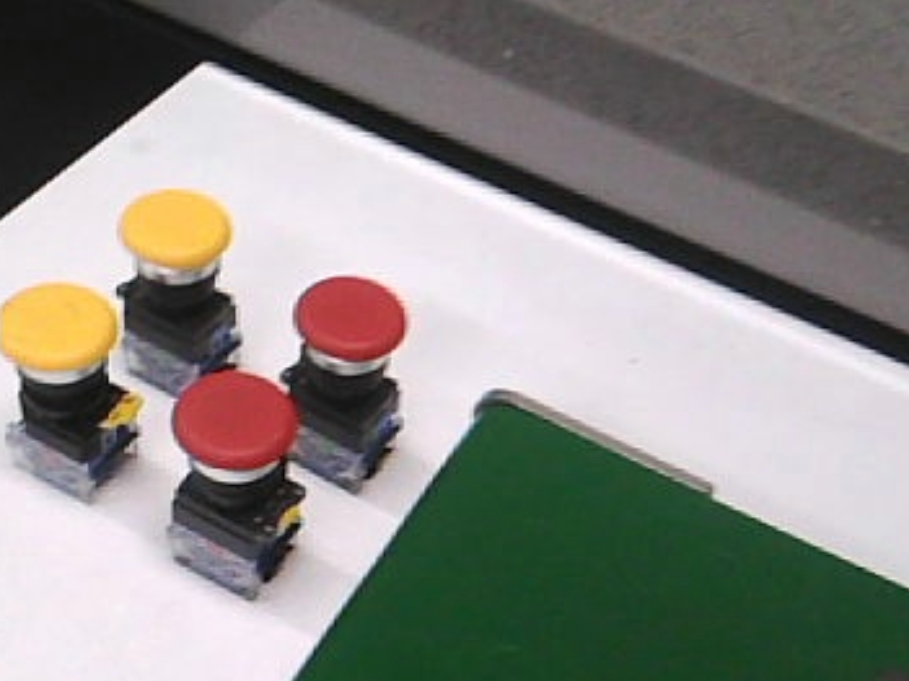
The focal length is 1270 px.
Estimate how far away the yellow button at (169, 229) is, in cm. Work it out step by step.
Actual span ≈ 3.7 cm
Edges: (120, 229), (231, 229)
Span in the image = 231 - 120 = 111 px
Depth = focal length * actual span / span in the image = 1270 * 3.7 / 111 = 42.3 cm
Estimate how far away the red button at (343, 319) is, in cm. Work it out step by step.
Actual span ≈ 3.6 cm
Edges: (296, 319), (405, 319)
Span in the image = 405 - 296 = 109 px
Depth = focal length * actual span / span in the image = 1270 * 3.6 / 109 = 41.9 cm
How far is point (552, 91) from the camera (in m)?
0.55
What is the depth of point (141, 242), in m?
0.43
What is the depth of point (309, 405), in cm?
44.5
